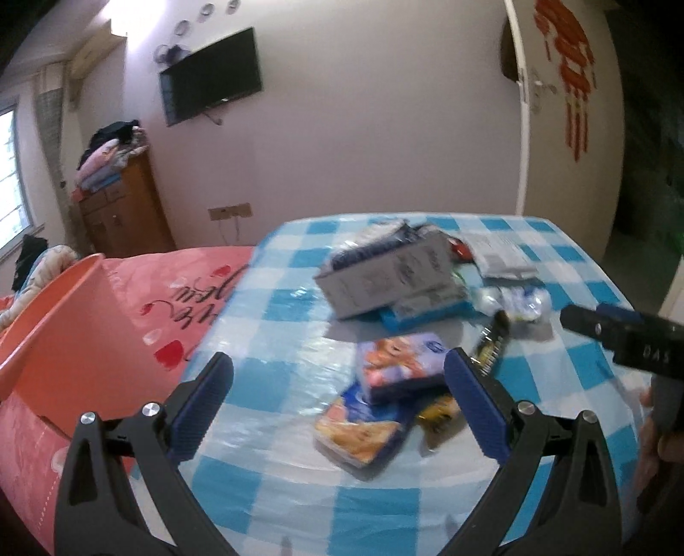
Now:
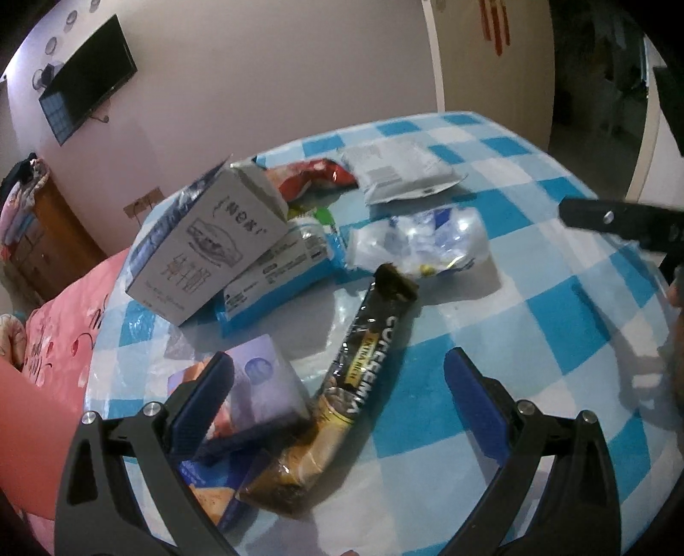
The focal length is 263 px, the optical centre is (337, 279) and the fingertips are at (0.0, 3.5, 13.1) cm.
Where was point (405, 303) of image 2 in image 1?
[505, 333]
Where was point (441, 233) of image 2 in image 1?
[527, 301]
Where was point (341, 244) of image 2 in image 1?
[470, 296]
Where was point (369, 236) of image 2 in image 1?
[489, 294]
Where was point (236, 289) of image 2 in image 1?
[406, 303]
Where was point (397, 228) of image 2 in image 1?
[502, 293]
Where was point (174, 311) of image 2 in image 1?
[348, 305]
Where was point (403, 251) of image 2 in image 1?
[506, 306]
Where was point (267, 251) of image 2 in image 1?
[433, 285]
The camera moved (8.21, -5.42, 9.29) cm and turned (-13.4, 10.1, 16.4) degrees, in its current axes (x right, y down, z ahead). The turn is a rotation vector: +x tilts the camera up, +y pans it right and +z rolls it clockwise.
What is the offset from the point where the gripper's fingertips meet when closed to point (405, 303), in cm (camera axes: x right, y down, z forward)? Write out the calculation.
Match in image 1: (505, 333)
Lens distortion: significant, but it mostly cancels in the depth
Without the rotation = (505, 333) rotated by (13.4, -10.1, -16.4) degrees = (445, 231)
Disparity in y = 231 - 303 = -72 px
Pixels from centre = 231 - 279 = -48 px
Depth = (focal length * move down - pixels from centre * move ahead) / disparity = (263 * (-5.42) - (-48) * 9.29) / (-72) = (-1425.46 - (-445.92)) / (-72) = -979.54 / (-72) = 13.6 cm
Right of the camera = (x - centre x) * depth / focal length = (405 - 337) * 13.6 / 263 = 3.5 cm
Down from the camera = (y - centre y) * depth / focal length = (303 - 279) * 13.6 / 263 = 1.2 cm
Offset = (right, down, depth) - fingertips = (3.5, 1.2, 13.6) - (0.0, 3.5, 13.1) = (3.5, -2.3, 0.5) cm
Would closing now pinch that exact spot? no
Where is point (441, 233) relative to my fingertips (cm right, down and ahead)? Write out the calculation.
Match in image 1: (527, 301)
Lens distortion: too large to triangulate
Estimated depth ~ 15.2 cm
Right of the camera ~ 6.4 cm
Down from the camera ~ -2.9 cm
Offset = (right, down, depth) - fingertips = (6.4, -2.9, 15.2) - (0.0, 3.5, 13.1) = (6.4, -6.4, 2.1) cm
Would closing now pinch that exact spot? no
